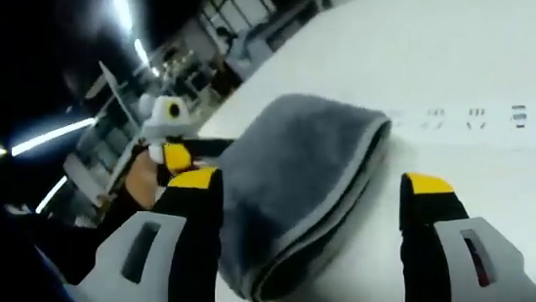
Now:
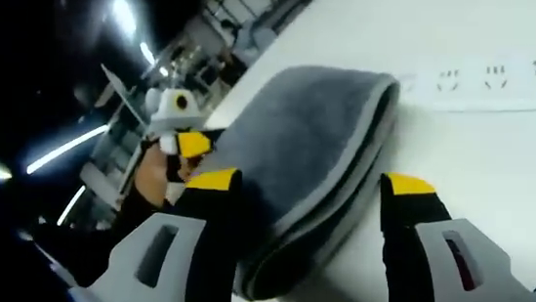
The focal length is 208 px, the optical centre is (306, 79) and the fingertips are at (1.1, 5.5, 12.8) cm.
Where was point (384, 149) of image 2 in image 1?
[374, 177]
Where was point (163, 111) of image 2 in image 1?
[156, 118]
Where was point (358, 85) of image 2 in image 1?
[354, 120]
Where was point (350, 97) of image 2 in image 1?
[347, 130]
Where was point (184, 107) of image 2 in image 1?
[176, 116]
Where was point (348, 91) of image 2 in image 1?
[344, 124]
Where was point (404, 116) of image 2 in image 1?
[393, 149]
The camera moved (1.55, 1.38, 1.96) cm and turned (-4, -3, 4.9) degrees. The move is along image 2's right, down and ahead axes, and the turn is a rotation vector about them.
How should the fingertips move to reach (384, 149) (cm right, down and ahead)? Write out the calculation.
In image 1: (374, 177)
Lens distortion: too large to triangulate
Estimated depth ≈ 14.6 cm
Right of the camera ≈ 6.0 cm
Down from the camera ≈ 5.3 cm
Offset = (right, down, depth) - fingertips = (6.0, 5.3, 14.6) - (1.1, 5.5, 12.8) = (4.9, -0.2, 1.8) cm
Is that point where the fingertips would close? no
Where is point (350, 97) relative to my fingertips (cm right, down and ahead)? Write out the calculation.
In image 1: (347, 130)
Lens distortion: too large to triangulate
Estimated depth ≈ 13.6 cm
Right of the camera = (x - centre x) * depth / focal length = (350 - 306) * 13.6 / 208 = 2.9 cm
Down from the camera = (y - centre y) * depth / focal length = (97 - 79) * 13.6 / 208 = 1.2 cm
Offset = (right, down, depth) - fingertips = (2.9, 1.2, 13.6) - (1.1, 5.5, 12.8) = (1.8, -4.3, 0.8) cm
Is that point where the fingertips would close? no
